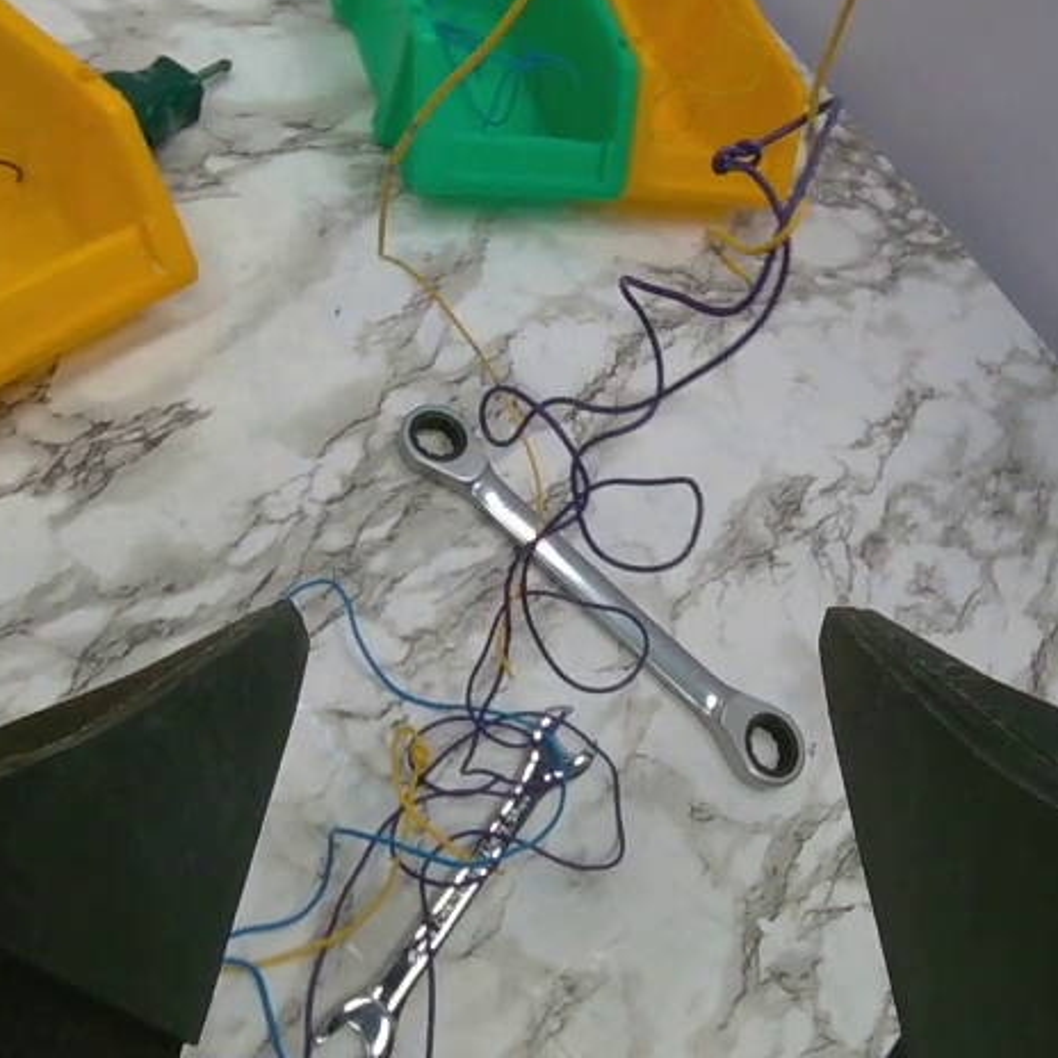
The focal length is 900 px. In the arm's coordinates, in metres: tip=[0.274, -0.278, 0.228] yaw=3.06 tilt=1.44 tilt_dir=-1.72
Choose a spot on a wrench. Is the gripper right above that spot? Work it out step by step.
Wrench: at (459, 466)
Where the gripper would land: (340, 861)
Error right in the image ≈ 0.024 m
Error up in the image ≈ 0.162 m
Image right, in the arm's axes = (cos(yaw), sin(yaw)) = (cos(3.06), sin(3.06)) = (-0.997, 0.082)
Image up, in the arm's axes = (-sin(yaw), cos(yaw)) = (-0.082, -0.997)
Move = error right × image right + error up × image up = 0.024 × (-0.997, 0.082) + 0.162 × (-0.082, -0.997) = (-0.037, -0.160) m
New position = tip + move = (0.274, -0.278) + (-0.037, -0.160) = (0.237, -0.438) m
Distance to move = √((-0.037)² + (-0.160)²) = 0.164 m
Lined up (within 0.02 m)? 0.164 ≥ 0.02, so no
